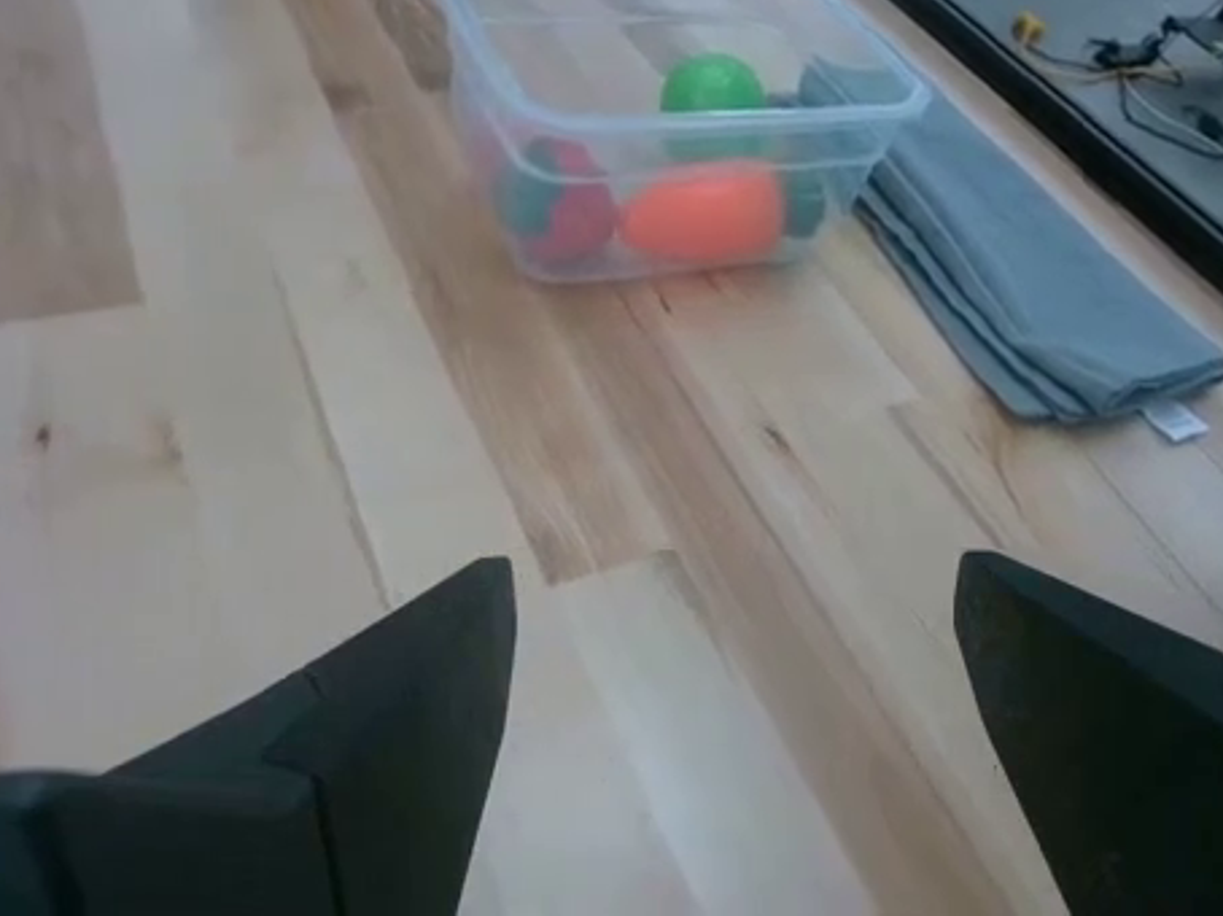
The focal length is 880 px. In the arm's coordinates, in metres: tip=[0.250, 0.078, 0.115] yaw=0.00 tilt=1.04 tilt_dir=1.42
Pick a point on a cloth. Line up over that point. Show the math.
Cloth: at (1057, 324)
Where the gripper would land: (562, 849)
Error right in the image ≈ 0.204 m
Error up in the image ≈ 0.224 m
Image right, in the arm's axes = (cos(yaw), sin(yaw)) = (cos(0.00), sin(0.00)) = (1.000, 0.000)
Image up, in the arm's axes = (-sin(yaw), cos(yaw)) = (0.000, 1.000)
Move = error right × image right + error up × image up = 0.204 × (1.000, 0.000) + 0.224 × (0.000, 1.000) = (0.204, 0.224) m
Goal = tip + move = (0.250, 0.078) + (0.204, 0.224) = (0.454, 0.302) m
Length of the move = √(0.204² + 0.224²) = 0.303 m
Lined up already (within 0.02 m)? 0.303 ≥ 0.02, so no
